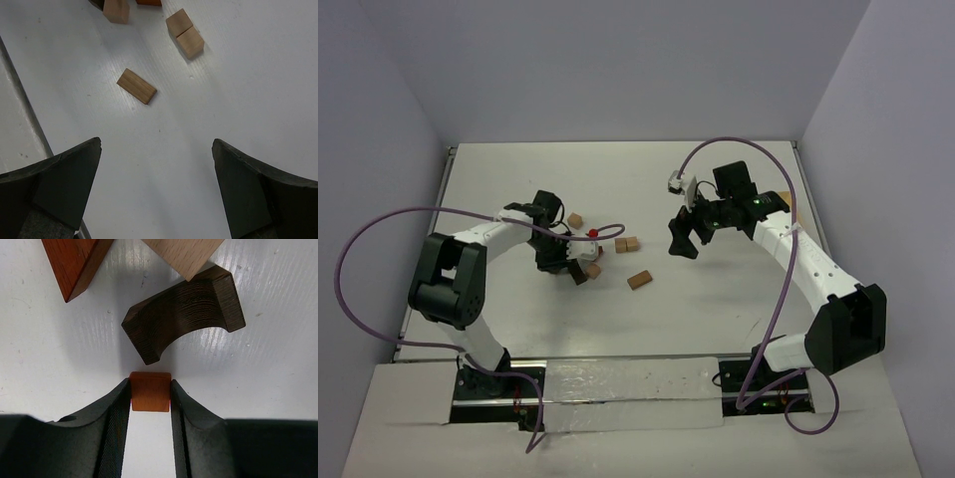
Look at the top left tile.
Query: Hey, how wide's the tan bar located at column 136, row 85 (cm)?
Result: Approx. 3.0 cm
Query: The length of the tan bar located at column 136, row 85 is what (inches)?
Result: Approx. 2.4 in
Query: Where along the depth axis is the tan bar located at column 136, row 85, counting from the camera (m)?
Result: Approx. 0.307 m
